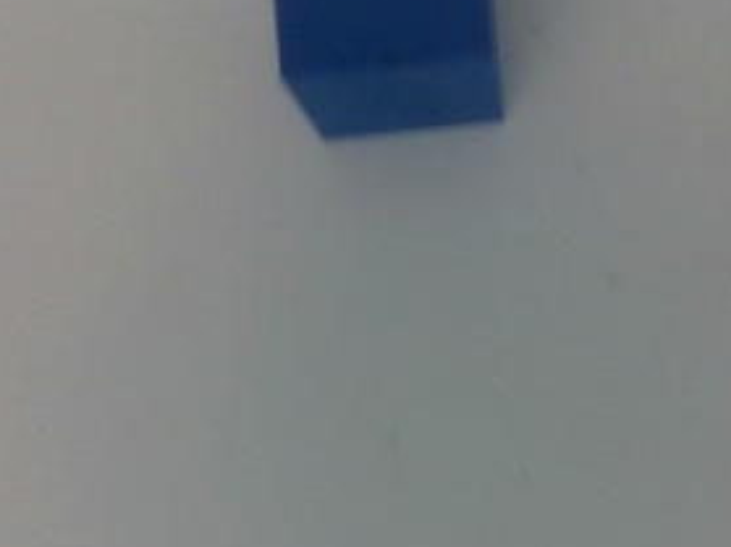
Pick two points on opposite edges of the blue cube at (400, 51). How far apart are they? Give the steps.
True size ≈ 5.1 cm
Endpoints: (278, 61), (495, 44)
Size in the image = √((495 − 278)² + (61 − 44)²) = 218 px
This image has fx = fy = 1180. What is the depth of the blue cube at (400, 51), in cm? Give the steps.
Depth = focal length × true size / size in the image = 1180 × 5.1 / 218 = 27.6 cm
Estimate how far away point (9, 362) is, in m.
0.341
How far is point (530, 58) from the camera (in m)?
0.328
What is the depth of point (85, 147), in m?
0.340
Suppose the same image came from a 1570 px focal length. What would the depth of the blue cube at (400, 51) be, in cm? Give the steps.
Depth = focal length × true size / size in the image = 1570 × 5.1 / 218 = 36.7 cm
